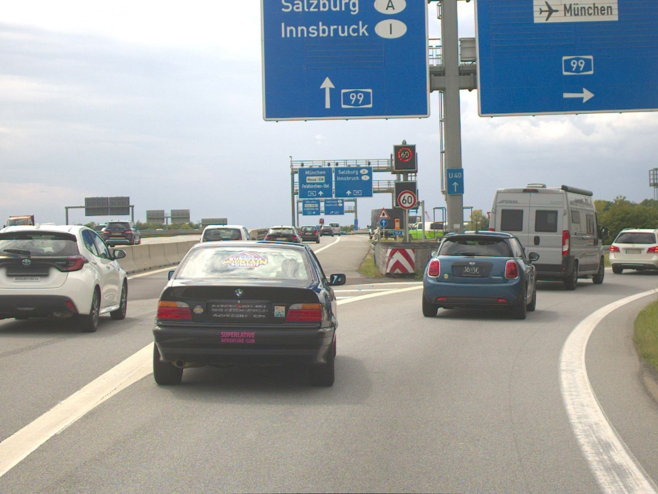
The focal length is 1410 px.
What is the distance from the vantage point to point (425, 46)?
4854cm

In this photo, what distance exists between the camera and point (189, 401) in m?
12.1

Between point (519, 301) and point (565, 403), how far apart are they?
1056cm

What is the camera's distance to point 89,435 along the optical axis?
1011 cm

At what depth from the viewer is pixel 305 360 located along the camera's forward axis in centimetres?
1207

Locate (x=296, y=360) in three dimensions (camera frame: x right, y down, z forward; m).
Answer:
(-0.28, 0.96, 12.10)

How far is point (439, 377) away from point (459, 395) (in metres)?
1.61

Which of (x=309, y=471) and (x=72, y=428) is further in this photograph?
(x=72, y=428)

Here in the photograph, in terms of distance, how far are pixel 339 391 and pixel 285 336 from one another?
3.28 feet

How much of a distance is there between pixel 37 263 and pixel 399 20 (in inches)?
1260

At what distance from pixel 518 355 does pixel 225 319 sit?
19.0 feet

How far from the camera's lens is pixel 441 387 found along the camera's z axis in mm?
13325

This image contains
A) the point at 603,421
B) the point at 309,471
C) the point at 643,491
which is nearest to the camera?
the point at 643,491

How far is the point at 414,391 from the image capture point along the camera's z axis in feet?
42.5

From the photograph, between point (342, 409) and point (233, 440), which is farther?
point (342, 409)

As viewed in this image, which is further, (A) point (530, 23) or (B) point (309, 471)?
(A) point (530, 23)

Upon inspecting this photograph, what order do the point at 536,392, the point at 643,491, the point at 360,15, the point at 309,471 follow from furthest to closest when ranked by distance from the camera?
1. the point at 360,15
2. the point at 536,392
3. the point at 309,471
4. the point at 643,491

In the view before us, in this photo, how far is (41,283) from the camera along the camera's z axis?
18.1m

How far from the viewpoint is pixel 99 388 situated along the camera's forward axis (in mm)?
13045

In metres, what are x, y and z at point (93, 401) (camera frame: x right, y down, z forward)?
(-2.01, 1.31, 12.00)

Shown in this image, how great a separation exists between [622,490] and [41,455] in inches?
149

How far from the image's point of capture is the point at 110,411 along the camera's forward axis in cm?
1149

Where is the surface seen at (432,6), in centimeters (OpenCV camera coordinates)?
(356, -824, 4855)
